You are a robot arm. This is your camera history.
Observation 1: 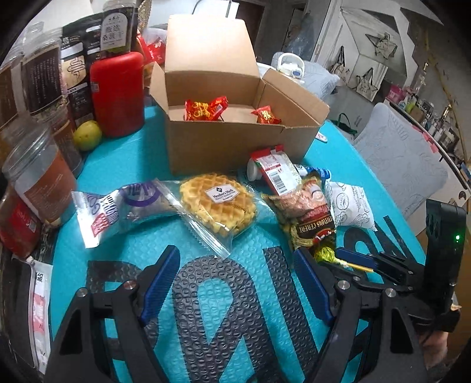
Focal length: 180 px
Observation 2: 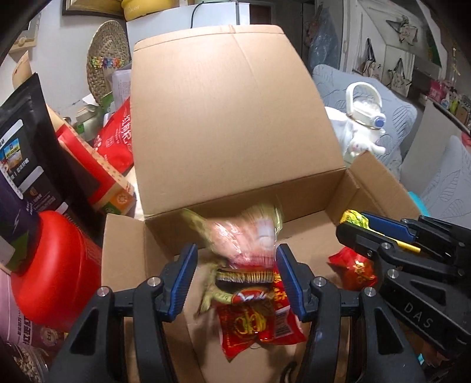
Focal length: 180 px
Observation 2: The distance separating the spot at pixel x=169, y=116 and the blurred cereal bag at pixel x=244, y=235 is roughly 13.4 cm.
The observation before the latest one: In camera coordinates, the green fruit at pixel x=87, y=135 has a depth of 21.7 cm.
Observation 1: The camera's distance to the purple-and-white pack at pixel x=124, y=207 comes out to 14.7 cm.
